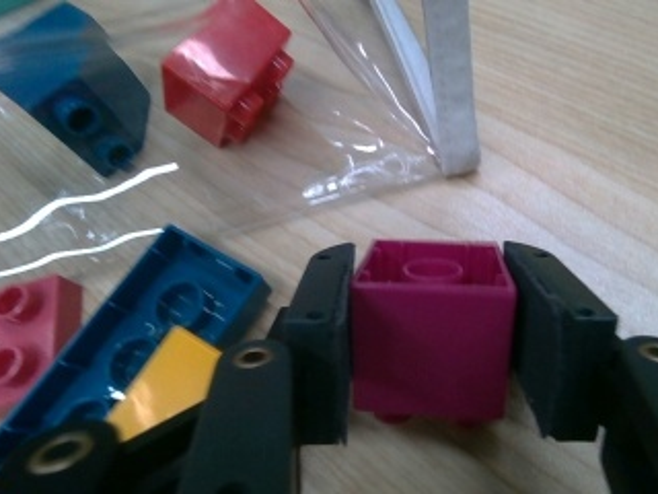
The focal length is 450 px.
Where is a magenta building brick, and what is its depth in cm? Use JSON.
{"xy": [432, 330], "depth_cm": 7.5}
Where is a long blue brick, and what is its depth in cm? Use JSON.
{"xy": [140, 348], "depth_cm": 10.6}
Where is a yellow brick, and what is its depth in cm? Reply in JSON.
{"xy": [165, 387], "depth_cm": 7.8}
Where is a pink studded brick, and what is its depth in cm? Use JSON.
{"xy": [7, 344], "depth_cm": 10.4}
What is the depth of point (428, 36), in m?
0.103
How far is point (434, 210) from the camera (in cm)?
12.6
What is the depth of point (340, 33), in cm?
15.9
